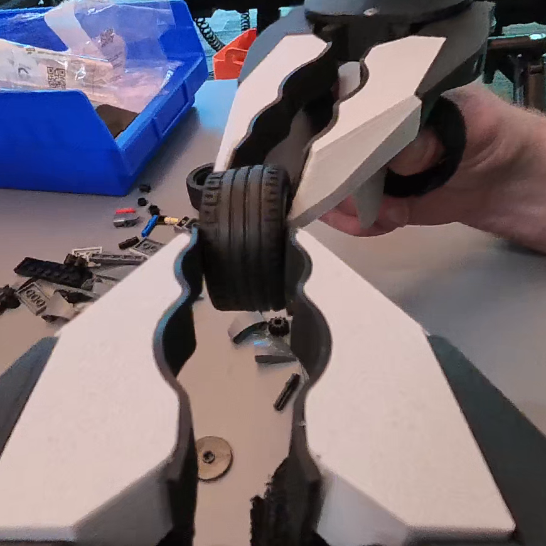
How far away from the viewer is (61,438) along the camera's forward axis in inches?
2.82

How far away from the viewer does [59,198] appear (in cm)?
45.5

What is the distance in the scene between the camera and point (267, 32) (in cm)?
23.2

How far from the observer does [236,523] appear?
234 millimetres

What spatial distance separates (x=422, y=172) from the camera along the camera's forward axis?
217 millimetres

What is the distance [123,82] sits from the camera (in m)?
0.488

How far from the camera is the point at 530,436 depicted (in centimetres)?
7.6
